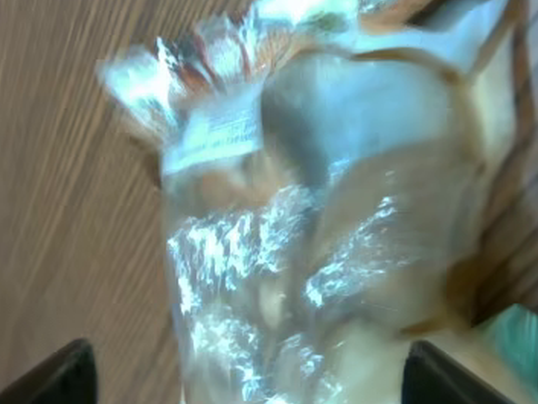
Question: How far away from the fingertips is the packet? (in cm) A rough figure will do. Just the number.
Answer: 8

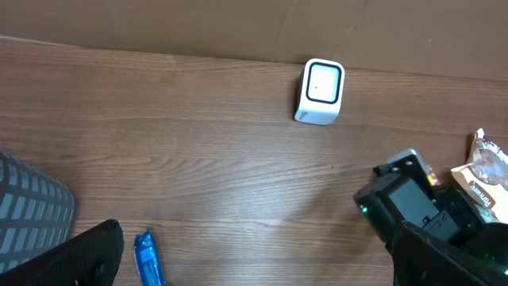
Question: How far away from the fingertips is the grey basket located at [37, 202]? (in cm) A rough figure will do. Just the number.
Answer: 37

